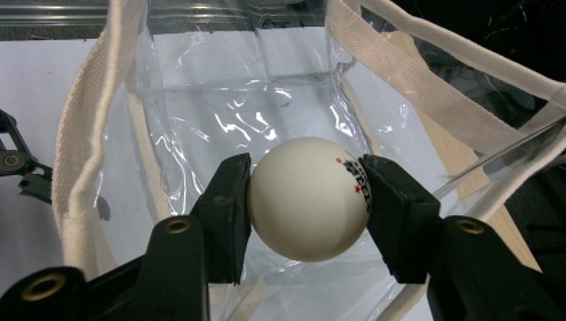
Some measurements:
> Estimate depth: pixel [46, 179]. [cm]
13.5
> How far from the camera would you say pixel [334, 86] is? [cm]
36.5
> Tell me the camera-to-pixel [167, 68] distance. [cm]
29.9
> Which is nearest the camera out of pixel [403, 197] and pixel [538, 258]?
pixel [403, 197]
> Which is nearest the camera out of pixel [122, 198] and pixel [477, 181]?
pixel [122, 198]
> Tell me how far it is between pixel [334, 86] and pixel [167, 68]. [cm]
19.6
